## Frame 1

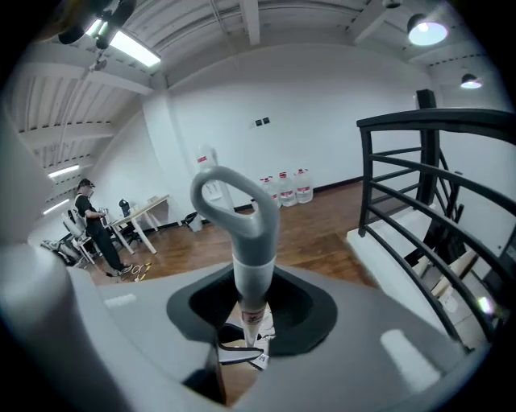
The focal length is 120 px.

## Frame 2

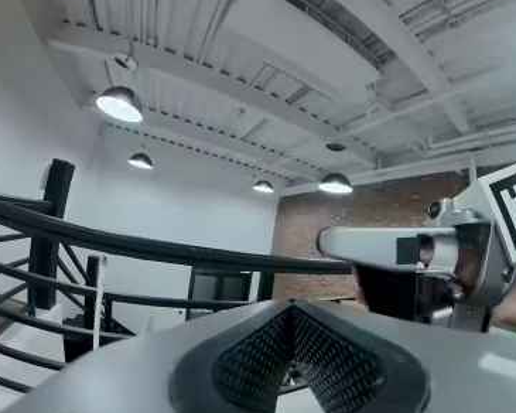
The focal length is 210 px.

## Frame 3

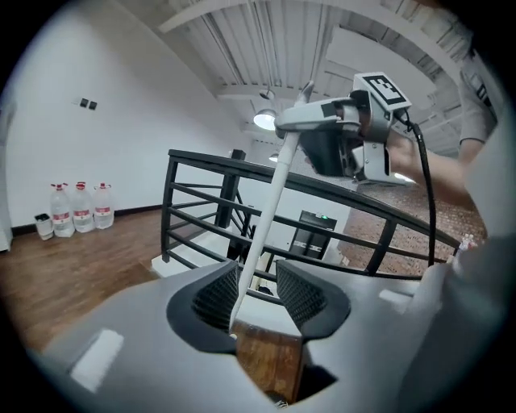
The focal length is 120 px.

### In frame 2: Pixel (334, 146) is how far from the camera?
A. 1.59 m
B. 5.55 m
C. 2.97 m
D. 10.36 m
C.

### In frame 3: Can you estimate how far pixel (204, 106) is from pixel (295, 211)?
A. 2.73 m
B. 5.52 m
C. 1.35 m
B.

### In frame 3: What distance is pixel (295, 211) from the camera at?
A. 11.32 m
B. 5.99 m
B.

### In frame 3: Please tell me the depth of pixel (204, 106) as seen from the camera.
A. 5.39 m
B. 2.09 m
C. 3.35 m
B.

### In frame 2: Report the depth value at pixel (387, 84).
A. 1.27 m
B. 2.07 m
B.

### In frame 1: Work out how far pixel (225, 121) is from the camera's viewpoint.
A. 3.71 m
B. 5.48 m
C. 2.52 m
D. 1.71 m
D.

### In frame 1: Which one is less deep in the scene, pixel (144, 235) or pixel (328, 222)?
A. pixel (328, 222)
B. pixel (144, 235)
A.

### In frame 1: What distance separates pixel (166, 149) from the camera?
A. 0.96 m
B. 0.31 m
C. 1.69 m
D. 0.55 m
C.

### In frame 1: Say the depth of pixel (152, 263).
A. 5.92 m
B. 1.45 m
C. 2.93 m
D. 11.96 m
B.

